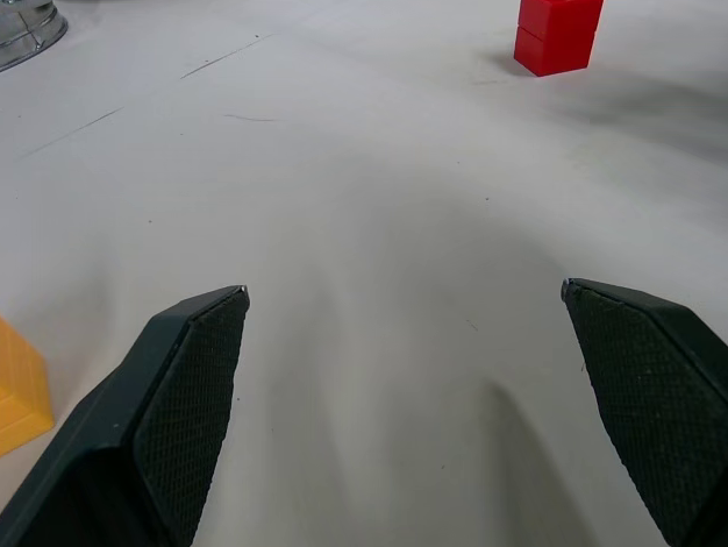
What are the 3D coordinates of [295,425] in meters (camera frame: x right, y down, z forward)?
(-0.018, 0.041, 0.123)

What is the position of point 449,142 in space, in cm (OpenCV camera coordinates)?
(4.0, -6.1, 21.2)

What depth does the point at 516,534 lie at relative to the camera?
0.10 m

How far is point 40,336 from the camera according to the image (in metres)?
0.16

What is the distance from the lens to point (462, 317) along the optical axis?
14.0 centimetres

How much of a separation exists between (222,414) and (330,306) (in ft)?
0.23

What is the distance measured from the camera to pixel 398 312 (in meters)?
0.15

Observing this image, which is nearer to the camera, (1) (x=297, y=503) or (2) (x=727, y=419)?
(2) (x=727, y=419)

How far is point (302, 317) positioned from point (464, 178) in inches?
3.61

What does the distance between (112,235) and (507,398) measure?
0.558 ft

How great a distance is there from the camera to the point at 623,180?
178mm

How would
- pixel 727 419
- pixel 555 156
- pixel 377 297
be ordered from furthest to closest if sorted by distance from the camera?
1. pixel 555 156
2. pixel 377 297
3. pixel 727 419

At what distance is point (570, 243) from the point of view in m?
0.16

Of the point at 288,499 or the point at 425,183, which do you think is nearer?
the point at 288,499

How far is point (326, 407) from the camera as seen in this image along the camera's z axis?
4.95 inches

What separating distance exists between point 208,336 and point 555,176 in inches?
6.21

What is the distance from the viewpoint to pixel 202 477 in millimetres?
73

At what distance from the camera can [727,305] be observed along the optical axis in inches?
5.21

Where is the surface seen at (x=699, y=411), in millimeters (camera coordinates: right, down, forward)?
(46, 19, 62)

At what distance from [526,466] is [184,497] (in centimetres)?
7.8

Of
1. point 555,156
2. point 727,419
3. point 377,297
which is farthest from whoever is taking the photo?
point 555,156

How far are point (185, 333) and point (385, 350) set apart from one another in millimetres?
73

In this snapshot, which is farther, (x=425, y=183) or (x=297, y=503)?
(x=425, y=183)
